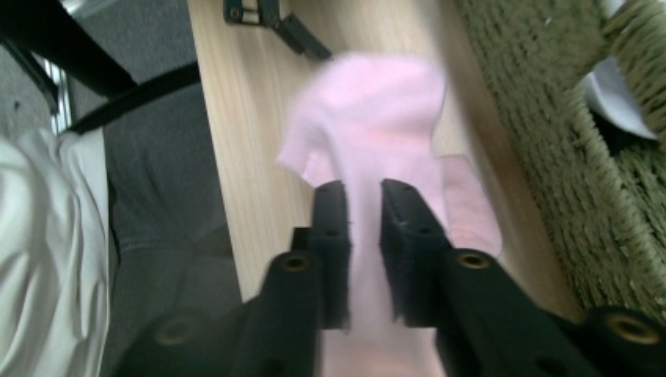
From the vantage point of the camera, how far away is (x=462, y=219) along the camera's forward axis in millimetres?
205

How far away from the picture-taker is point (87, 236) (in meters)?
0.310

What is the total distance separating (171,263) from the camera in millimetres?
345

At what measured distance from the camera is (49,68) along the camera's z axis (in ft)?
4.089

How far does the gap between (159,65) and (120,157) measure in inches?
37.54

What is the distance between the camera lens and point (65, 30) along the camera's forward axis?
0.415 meters

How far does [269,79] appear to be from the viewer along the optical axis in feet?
0.833

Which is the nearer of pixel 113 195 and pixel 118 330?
pixel 118 330

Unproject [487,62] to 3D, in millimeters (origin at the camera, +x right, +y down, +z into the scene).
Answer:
(93, -76, 204)

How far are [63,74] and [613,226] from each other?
1.605 metres

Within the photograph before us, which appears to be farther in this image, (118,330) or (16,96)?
(16,96)

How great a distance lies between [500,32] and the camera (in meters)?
0.177

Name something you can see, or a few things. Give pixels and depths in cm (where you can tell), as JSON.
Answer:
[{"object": "basket", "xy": [566, 157], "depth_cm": 15.1}, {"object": "pink sock", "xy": [369, 134]}]

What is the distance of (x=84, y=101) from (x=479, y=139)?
1.411 m

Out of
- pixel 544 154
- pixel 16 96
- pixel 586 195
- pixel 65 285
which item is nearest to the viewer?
pixel 586 195

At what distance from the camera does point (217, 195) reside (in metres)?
0.360

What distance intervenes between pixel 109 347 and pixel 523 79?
0.372 m

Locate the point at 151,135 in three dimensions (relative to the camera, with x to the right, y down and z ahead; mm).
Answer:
(-189, -55, 356)
